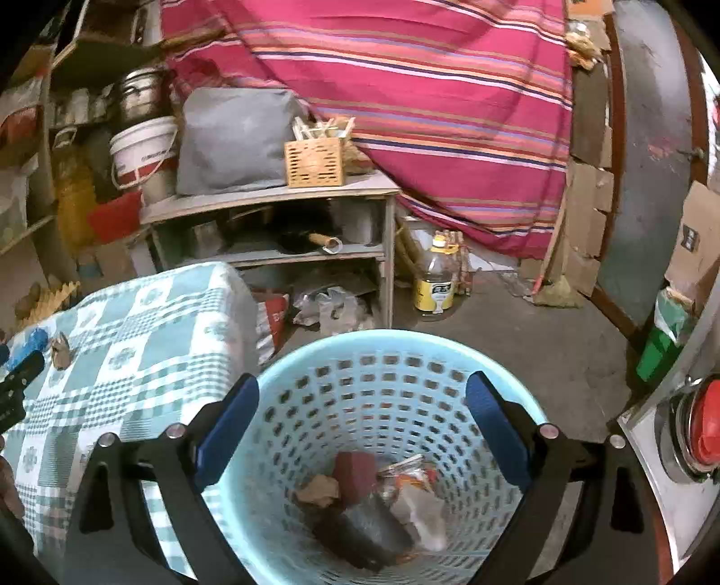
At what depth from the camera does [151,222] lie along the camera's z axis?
656 millimetres

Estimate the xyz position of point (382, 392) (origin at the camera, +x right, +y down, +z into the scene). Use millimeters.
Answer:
(24, 108, 296)

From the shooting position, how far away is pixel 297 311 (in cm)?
101.0

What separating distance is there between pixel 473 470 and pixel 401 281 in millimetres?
982

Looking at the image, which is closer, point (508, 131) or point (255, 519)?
point (255, 519)

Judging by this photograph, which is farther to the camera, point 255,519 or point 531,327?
point 531,327

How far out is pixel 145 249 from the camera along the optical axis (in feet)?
2.13

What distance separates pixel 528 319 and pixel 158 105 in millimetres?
1745

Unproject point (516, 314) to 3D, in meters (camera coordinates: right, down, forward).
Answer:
(0.697, 0.087, 1.102)

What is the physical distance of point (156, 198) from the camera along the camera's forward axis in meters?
0.78

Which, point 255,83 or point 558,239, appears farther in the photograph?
point 558,239

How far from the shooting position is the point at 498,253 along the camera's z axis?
1296mm

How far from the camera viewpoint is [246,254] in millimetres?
821

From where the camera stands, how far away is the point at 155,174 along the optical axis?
730 mm

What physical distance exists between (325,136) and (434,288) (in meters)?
0.65

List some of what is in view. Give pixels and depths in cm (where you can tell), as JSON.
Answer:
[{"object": "bottle", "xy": [434, 281], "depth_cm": 100.4}, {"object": "striped red cloth", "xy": [428, 113], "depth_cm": 85.3}, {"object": "light blue perforated basket", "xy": [383, 360], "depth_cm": 27.5}, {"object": "brown scrap", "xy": [61, 351]}]

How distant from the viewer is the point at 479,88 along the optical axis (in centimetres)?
79.5
